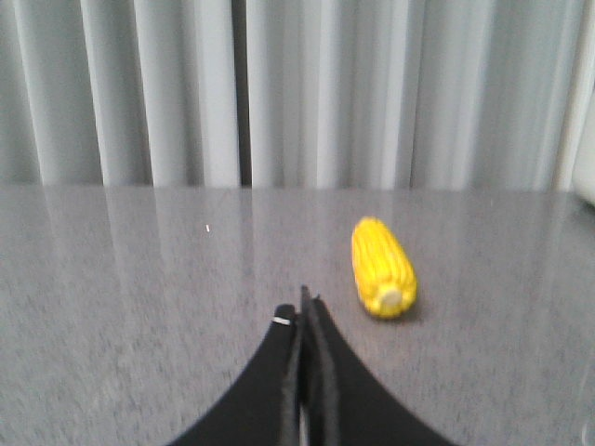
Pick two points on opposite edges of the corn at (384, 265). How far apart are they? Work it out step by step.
Physical span ≈ 4.9 cm
Edges: (354, 273), (408, 260)
Apparent span = sqrt((408 - 354)^2 + (273 - 260)^2) = 56 px
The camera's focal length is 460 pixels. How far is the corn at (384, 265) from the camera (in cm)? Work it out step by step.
Depth = focal length * physical span / apparent span = 460 * 4.9 / 56 = 40.2 cm
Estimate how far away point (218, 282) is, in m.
0.46
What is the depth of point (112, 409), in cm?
29.2
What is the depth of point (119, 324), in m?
0.38
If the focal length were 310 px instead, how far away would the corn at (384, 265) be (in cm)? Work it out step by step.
Depth = focal length * physical span / apparent span = 310 * 4.9 / 56 = 27.1 cm
